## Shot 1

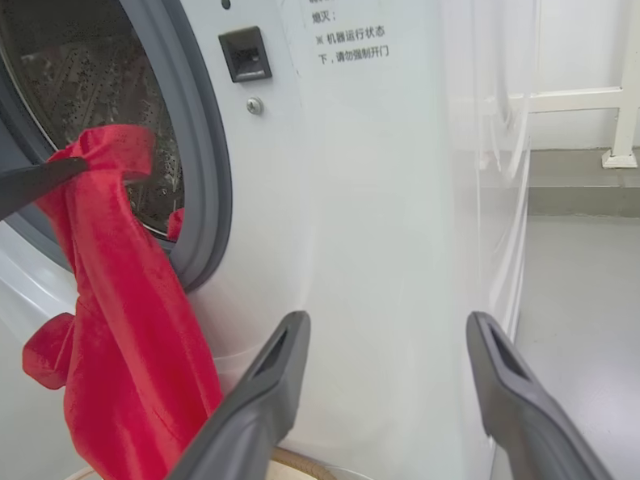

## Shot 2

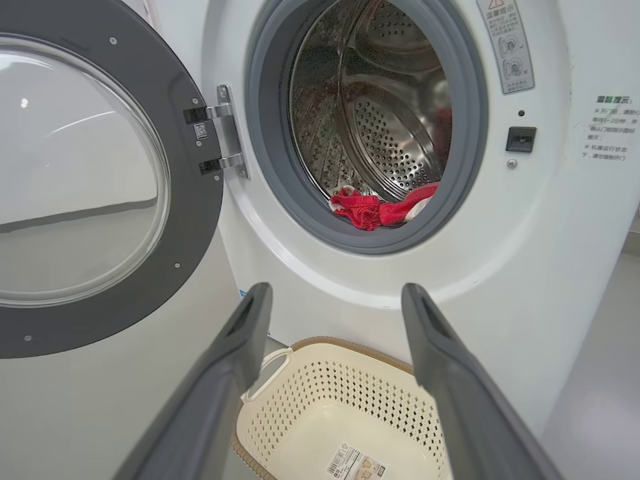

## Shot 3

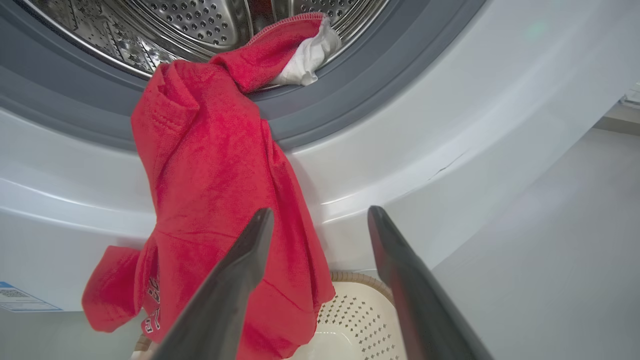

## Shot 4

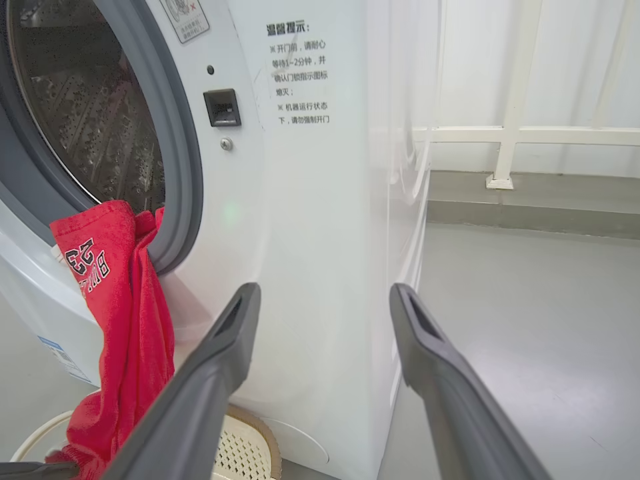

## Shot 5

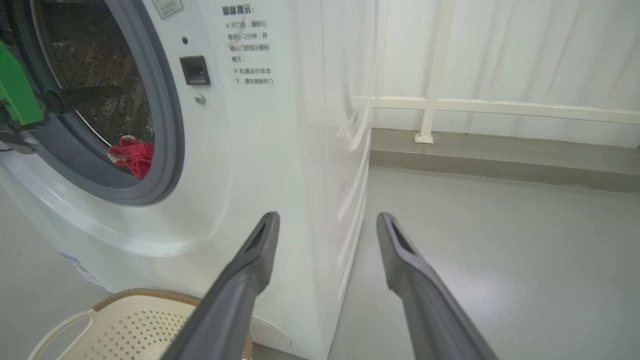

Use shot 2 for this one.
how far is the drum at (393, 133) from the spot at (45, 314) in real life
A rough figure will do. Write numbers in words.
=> seventy centimetres
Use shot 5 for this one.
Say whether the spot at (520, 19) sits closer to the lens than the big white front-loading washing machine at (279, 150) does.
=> no
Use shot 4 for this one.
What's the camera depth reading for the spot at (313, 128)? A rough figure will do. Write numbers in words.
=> seventeen centimetres
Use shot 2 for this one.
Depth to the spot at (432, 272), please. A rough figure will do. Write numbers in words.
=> forty centimetres
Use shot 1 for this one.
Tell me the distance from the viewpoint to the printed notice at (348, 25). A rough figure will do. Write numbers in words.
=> fifteen centimetres
